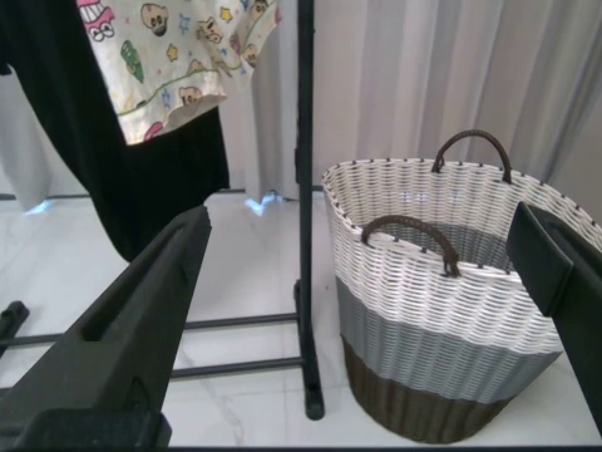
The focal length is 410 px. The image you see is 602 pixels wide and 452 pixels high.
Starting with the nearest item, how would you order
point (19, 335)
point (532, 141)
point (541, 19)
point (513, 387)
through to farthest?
1. point (513, 387)
2. point (19, 335)
3. point (541, 19)
4. point (532, 141)

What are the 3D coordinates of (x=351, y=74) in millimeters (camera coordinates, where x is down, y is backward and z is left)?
(-524, -1394, -176)

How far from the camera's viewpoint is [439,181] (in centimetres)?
81.1

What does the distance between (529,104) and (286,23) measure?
981mm

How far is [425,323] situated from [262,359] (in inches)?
18.78

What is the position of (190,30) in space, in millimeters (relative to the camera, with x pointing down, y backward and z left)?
(-289, -607, 164)

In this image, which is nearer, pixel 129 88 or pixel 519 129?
pixel 129 88

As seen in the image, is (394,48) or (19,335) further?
(394,48)

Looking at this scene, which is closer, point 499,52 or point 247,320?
point 247,320

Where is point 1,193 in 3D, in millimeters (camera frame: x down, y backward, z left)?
(-118, -1551, 1100)

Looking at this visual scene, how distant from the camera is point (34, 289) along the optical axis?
1.155m

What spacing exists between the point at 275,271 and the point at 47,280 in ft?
2.106

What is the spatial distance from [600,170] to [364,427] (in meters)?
1.052

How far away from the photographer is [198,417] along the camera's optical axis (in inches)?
33.18

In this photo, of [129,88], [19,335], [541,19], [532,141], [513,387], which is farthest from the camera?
[532,141]

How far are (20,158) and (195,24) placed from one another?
1.177 m

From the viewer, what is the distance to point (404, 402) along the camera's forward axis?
72.8 cm

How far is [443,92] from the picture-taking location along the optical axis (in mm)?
1429

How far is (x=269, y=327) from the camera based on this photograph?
1046mm

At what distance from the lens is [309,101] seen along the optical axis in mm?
677

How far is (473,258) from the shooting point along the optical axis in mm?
848

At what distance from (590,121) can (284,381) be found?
1.233 m

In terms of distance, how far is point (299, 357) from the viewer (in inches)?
37.21
